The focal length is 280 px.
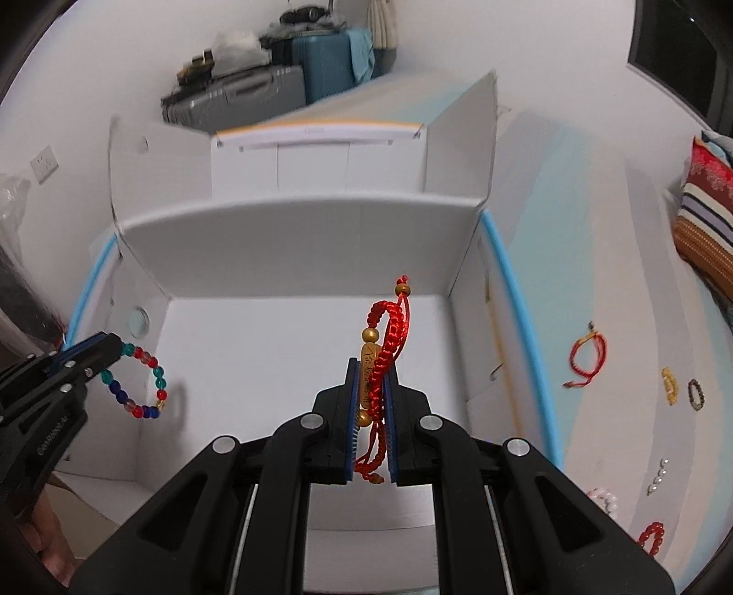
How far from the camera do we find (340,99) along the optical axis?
712 mm

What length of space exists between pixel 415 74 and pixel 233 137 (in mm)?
963

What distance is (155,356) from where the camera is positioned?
0.24 metres

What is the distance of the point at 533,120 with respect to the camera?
736 millimetres

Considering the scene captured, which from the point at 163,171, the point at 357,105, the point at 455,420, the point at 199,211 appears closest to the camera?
the point at 199,211

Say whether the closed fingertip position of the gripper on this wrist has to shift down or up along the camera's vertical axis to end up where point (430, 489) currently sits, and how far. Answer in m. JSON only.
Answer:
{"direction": "down", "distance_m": 0.117}

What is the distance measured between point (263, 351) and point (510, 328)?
21.2cm

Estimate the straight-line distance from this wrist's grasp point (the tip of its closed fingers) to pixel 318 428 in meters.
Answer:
0.06

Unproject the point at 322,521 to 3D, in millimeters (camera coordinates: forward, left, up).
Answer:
(168, 41, -176)

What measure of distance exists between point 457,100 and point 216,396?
38.6cm

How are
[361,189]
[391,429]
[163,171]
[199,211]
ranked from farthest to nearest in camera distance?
[361,189] > [163,171] > [199,211] > [391,429]

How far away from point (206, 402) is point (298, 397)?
92 mm

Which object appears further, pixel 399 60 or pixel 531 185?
pixel 399 60

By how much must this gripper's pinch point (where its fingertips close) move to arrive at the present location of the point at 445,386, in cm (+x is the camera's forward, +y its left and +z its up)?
(10.8, -6.2, -4.2)

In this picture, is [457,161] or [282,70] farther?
[282,70]

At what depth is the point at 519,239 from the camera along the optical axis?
0.37 meters

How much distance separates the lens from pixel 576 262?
0.35 m

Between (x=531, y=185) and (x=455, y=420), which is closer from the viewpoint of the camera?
(x=455, y=420)

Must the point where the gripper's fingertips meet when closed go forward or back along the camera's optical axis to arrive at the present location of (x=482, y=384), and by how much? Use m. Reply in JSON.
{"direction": "forward", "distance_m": 0.068}

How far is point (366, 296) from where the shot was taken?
0.941ft

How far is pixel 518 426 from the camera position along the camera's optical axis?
0.14 m

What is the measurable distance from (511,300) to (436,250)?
0.307ft

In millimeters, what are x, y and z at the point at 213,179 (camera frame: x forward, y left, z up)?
(372, 261, 193)

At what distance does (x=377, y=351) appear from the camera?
0.12 m

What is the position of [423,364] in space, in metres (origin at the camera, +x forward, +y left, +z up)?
(0.248, -0.044, -0.059)

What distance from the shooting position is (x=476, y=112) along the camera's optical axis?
197mm

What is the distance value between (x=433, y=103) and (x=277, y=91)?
50.5 centimetres
